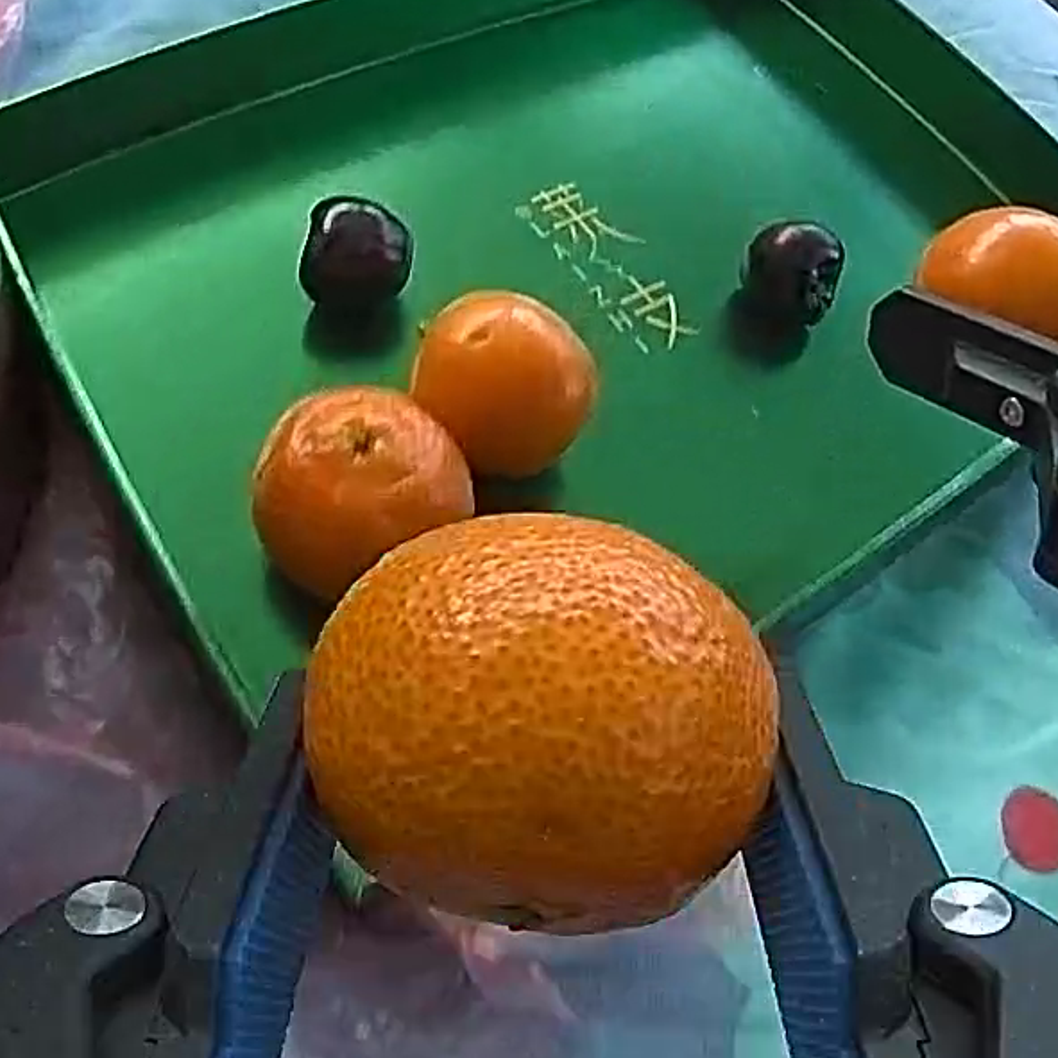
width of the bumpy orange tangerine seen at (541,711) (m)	0.043
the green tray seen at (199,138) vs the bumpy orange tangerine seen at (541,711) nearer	bumpy orange tangerine
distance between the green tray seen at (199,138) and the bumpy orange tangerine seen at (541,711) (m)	0.263
